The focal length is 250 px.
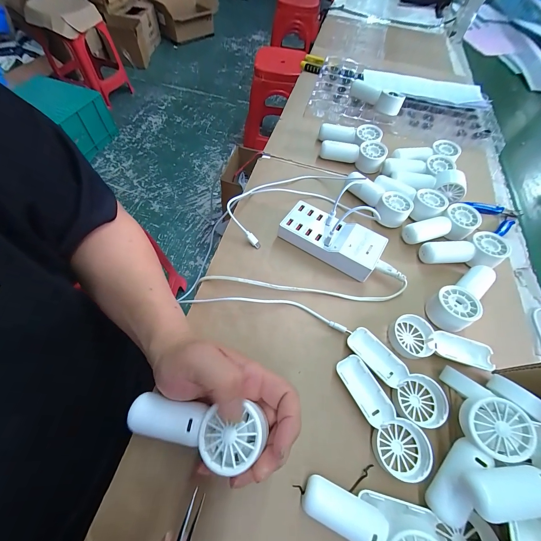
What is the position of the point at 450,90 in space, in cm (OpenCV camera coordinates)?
(41.0, -40.9, 57.6)

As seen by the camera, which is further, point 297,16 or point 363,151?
point 297,16

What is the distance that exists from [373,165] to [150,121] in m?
1.643

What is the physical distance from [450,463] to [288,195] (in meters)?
0.357

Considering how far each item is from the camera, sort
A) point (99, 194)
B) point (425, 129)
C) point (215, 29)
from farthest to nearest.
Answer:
point (215, 29), point (425, 129), point (99, 194)

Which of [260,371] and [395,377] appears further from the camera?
[395,377]

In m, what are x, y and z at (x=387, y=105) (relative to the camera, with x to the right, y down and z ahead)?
(0.236, -0.332, 0.509)

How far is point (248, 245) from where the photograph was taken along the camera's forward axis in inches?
13.90

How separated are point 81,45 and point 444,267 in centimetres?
196.3

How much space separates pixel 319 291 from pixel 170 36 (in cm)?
260.4

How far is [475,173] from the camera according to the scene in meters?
0.461

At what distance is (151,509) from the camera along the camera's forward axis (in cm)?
20.9

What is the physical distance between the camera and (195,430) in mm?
190

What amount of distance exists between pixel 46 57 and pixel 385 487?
246.3 cm

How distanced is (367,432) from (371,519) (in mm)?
62

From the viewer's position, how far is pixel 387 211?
37.2cm

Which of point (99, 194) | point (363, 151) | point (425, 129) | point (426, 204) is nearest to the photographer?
point (99, 194)

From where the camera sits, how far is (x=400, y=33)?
0.893 metres

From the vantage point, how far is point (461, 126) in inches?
21.00

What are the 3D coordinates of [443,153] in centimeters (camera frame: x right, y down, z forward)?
(29.9, -20.2, 43.8)

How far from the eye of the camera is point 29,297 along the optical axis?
0.311m

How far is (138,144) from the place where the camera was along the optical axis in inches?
58.77

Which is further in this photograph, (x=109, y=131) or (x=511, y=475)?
(x=109, y=131)
